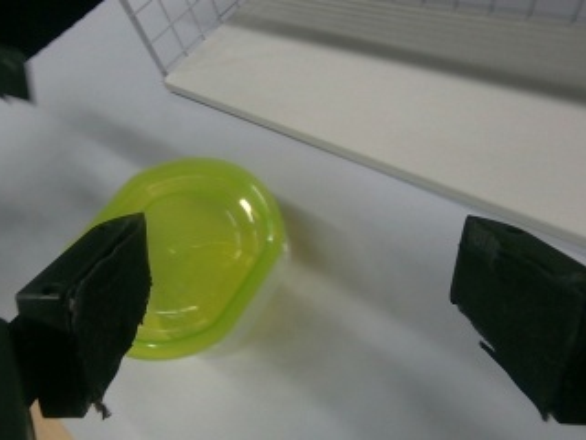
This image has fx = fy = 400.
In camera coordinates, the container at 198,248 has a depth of 0.189 m.
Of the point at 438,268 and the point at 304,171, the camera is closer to the point at 438,268.
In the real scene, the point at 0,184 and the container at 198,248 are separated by 0.260 m, point to point.
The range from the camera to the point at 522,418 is 0.178 m.
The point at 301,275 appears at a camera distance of 0.232 m.
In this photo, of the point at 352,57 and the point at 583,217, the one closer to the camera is the point at 583,217.
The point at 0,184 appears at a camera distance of 0.331 m.
